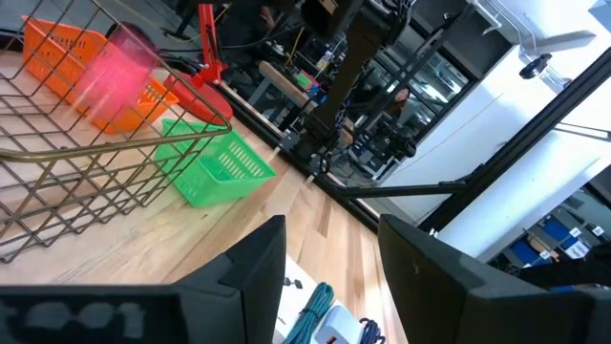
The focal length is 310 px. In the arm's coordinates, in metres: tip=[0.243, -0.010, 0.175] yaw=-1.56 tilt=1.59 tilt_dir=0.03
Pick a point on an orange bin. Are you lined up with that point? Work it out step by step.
Orange bin: at (60, 80)
Going straight down, the gripper lands: below the picture
Gap right in the picture ≈ -0.257 m
Gap up in the picture ≈ 0.277 m
Picture right, in the arm's axes = (cos(yaw), sin(yaw)) = (cos(-1.56), sin(-1.56)) = (0.011, -1.000)
Picture up, in the arm's axes = (-sin(yaw), cos(yaw)) = (1.000, 0.011)
Move = gap right × picture right + gap up × picture up = -0.257 × (0.011, -1.000) + 0.277 × (1.000, 0.011) = (0.274, 0.260) m
New position = tip + move = (0.243, -0.010) + (0.274, 0.260) = (0.517, 0.250) m
Distance to move = √(0.274² + 0.260²) = 0.378 m
Lined up (within 0.02 m)? 0.378 ≥ 0.02, so no
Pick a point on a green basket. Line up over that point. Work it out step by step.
Green basket: at (227, 172)
Going straight down, the gripper lands: below the picture
Gap right in the picture ≈ -0.040 m
Gap up in the picture ≈ 0.376 m
Picture right, in the arm's axes = (cos(yaw), sin(yaw)) = (cos(-1.56), sin(-1.56)) = (0.011, -1.000)
Picture up, in the arm's axes = (-sin(yaw), cos(yaw)) = (1.000, 0.011)
Move = gap right × picture right + gap up × picture up = -0.040 × (0.011, -1.000) + 0.376 × (1.000, 0.011) = (0.376, 0.044) m
New position = tip + move = (0.243, -0.010) + (0.376, 0.044) = (0.619, 0.034) m
Distance to move = √(0.376² + 0.044²) = 0.379 m
Already lined up (within 0.02 m)? 0.379 ≥ 0.02, so no
